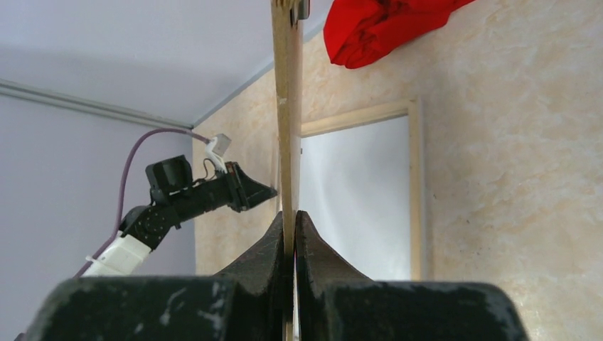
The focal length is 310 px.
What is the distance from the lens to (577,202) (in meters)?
0.339

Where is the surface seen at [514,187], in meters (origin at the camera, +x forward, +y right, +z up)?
(0.382, 0.267, -0.018)

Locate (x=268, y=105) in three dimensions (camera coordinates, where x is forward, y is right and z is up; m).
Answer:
(0.753, -0.082, 0.164)

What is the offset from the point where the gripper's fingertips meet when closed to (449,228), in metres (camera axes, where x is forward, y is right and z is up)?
(0.282, 0.211, -0.058)

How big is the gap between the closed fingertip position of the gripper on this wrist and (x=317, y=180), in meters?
0.465

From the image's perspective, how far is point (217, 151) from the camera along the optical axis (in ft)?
1.892

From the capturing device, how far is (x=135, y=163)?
3.031 feet

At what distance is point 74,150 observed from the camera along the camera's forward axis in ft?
2.676

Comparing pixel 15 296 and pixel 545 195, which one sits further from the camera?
pixel 15 296

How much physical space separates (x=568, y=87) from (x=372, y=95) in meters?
0.270

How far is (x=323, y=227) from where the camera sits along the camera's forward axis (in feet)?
1.929

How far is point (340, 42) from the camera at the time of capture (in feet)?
1.763

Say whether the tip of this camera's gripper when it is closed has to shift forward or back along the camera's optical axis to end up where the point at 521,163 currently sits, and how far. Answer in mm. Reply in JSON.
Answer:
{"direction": "forward", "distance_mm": 230}

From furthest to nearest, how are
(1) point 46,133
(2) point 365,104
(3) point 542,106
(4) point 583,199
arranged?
1. (1) point 46,133
2. (2) point 365,104
3. (3) point 542,106
4. (4) point 583,199

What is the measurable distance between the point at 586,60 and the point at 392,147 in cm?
25.2

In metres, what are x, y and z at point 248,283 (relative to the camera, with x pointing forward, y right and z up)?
(0.067, -0.012, -0.024)

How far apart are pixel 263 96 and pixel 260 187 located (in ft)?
0.865

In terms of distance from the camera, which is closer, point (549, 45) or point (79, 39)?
point (549, 45)

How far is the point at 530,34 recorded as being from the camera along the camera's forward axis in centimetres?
38.8

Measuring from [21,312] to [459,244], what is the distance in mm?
886

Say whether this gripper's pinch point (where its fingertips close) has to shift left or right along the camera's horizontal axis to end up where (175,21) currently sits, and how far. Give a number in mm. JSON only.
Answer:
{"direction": "left", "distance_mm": 258}

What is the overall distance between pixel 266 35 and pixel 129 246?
0.517m

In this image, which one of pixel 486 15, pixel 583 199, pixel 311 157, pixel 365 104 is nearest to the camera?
pixel 583 199

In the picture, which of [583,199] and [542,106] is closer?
[583,199]

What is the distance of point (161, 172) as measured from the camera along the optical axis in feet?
1.727

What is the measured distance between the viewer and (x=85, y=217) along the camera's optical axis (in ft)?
2.602

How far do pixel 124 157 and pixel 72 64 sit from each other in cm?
28.1
